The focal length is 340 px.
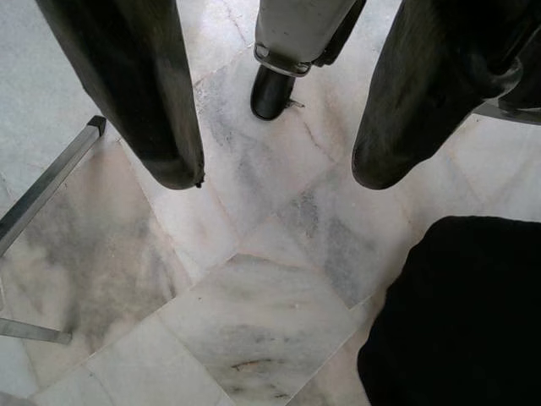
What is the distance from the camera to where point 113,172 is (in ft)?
2.060

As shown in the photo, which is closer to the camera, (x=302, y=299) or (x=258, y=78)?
(x=258, y=78)

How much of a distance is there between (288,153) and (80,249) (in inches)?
17.26

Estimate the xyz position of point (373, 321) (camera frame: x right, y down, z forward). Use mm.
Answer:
(212, 237, 705)

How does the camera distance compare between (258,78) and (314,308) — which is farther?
(314,308)

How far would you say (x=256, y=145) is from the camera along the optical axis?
25.33 inches

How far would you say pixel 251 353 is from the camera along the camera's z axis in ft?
2.276

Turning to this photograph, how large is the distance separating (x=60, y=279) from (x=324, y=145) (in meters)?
0.570

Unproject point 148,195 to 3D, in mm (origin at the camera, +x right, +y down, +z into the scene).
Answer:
(-235, -25, 639)

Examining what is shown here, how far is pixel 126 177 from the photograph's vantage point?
0.631 m

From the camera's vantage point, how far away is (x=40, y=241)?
631mm

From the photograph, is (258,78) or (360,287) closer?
(258,78)

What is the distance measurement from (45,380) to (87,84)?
31.73 inches

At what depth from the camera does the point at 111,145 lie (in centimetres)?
62.2

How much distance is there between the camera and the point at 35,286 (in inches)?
25.14

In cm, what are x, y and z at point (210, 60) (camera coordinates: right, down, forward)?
(-11.2, -27.2, 61.4)

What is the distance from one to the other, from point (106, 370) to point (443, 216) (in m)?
0.754

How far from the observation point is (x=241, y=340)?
68.9cm

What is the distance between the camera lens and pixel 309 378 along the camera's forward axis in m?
0.712

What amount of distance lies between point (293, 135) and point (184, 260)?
0.322 meters

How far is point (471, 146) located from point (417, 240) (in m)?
0.222
